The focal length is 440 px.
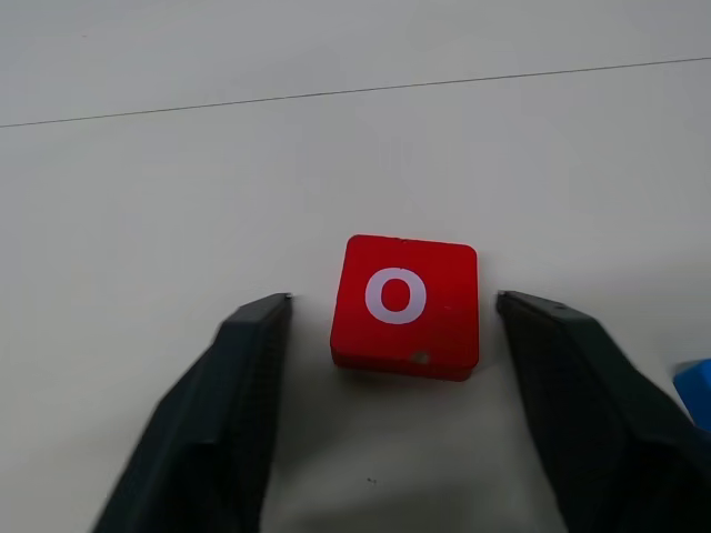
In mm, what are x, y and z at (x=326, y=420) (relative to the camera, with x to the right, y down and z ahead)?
(-6, 35, 98)

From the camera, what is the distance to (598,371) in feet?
0.215

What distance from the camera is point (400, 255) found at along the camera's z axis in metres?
0.104

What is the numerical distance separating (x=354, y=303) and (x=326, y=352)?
0.69 inches

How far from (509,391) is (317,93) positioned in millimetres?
119

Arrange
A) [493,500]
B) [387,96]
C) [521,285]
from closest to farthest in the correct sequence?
1. [493,500]
2. [521,285]
3. [387,96]

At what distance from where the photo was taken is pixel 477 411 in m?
0.100

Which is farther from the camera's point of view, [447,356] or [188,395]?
[447,356]

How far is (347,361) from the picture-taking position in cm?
9.7

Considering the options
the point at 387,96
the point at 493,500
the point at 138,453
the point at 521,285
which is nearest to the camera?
the point at 138,453

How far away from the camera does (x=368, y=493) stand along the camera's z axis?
0.090m

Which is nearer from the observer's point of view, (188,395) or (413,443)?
(188,395)

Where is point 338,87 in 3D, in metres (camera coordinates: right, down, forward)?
(-0.004, -0.065, 0.160)

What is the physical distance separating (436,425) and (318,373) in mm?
29

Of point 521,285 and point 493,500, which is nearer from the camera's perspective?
point 493,500

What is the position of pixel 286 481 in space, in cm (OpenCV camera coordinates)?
(-1.3, 4.4, 9.0)

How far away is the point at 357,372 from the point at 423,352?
2.0cm

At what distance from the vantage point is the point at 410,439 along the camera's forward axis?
0.097m

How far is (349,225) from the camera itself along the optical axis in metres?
0.126

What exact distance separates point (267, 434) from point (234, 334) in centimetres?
2.2

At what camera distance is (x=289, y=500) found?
88 mm

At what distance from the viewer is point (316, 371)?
10.5 centimetres

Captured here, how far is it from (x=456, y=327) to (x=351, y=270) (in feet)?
0.087
